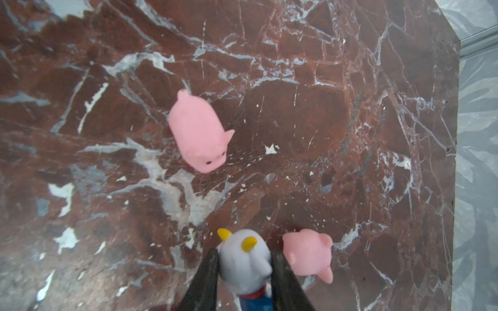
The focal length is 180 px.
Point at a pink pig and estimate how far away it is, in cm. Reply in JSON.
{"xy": [201, 136], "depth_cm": 10.6}
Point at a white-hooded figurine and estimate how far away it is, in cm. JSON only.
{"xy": [242, 248], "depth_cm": 8.7}
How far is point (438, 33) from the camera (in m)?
0.34
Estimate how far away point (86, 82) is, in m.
0.10
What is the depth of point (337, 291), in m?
0.18
